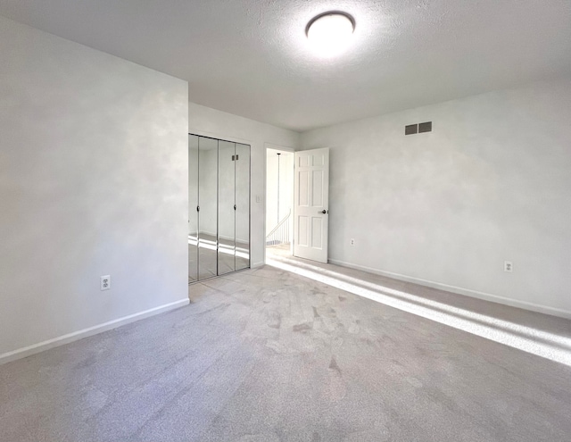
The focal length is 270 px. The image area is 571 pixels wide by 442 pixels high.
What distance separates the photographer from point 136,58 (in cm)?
245

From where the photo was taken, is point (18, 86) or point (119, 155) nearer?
point (18, 86)

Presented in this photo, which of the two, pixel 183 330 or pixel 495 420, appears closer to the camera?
pixel 495 420

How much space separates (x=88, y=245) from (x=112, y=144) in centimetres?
89

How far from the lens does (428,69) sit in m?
2.59

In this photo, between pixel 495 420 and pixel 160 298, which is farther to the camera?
pixel 160 298

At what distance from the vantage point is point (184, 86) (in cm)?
289

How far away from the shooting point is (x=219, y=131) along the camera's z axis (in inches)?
156

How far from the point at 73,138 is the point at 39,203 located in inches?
22.2

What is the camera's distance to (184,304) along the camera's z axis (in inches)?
118

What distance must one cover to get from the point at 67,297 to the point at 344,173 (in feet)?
13.0

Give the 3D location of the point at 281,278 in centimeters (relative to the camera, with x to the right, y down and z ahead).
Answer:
(-6, 83, 402)

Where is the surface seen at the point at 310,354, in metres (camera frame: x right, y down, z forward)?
(0.19, 1.02, 2.09)

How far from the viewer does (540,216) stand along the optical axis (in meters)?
2.90

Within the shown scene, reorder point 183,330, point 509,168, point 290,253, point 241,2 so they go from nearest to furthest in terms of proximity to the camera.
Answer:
1. point 241,2
2. point 183,330
3. point 509,168
4. point 290,253

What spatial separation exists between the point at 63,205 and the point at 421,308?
350cm

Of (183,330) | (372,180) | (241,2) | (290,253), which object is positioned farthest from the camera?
(290,253)

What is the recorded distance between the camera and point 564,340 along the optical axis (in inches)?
92.7

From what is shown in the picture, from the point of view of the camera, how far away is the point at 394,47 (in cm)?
222

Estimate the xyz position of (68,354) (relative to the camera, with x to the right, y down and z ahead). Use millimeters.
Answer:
(-1628, 1003, 2061)

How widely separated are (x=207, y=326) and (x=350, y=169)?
129 inches

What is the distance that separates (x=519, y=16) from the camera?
184 centimetres

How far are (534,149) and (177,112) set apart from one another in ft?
12.4
